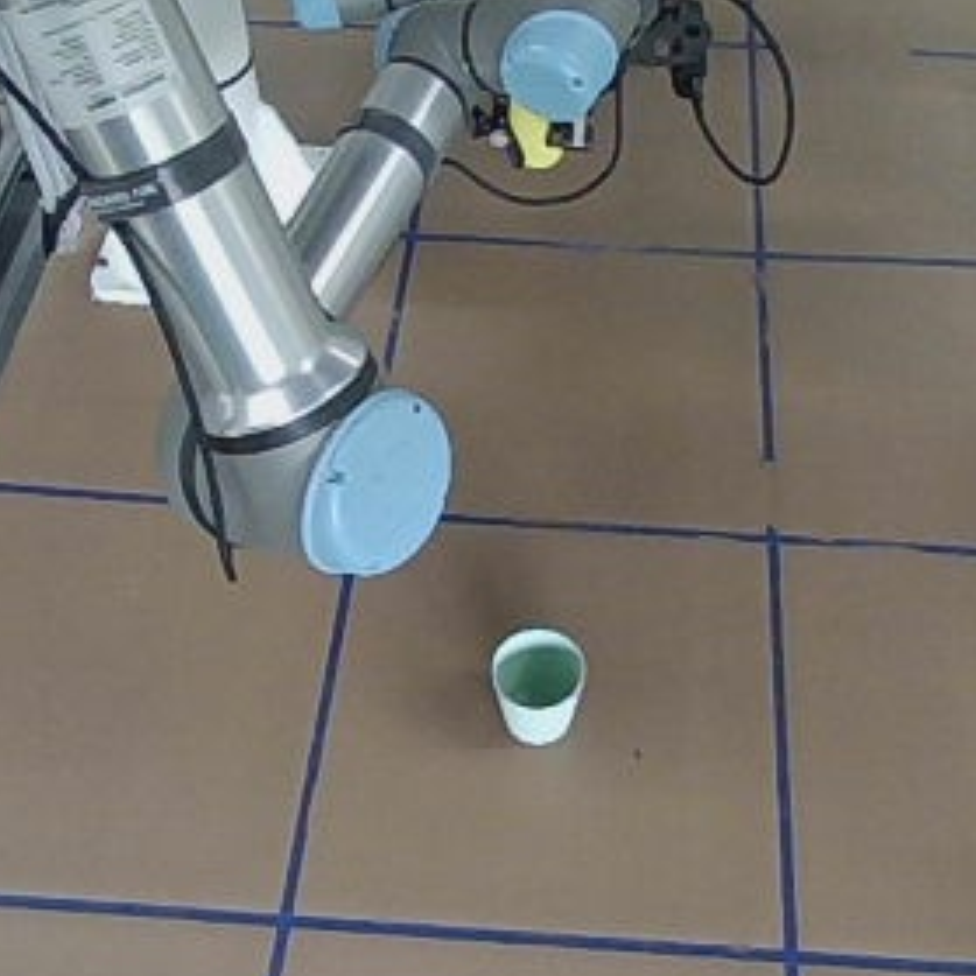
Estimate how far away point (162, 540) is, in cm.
123.1
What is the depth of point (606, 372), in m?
1.358
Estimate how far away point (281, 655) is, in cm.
116.1
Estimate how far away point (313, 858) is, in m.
1.056
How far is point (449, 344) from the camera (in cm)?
138.0
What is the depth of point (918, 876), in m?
1.048
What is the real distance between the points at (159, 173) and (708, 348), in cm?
80.4
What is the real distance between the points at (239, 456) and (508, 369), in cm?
63.1
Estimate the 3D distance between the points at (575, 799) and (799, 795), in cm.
18.8
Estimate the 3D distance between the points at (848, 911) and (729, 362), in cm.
59.6
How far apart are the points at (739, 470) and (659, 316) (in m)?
0.220
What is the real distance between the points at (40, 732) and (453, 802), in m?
0.366
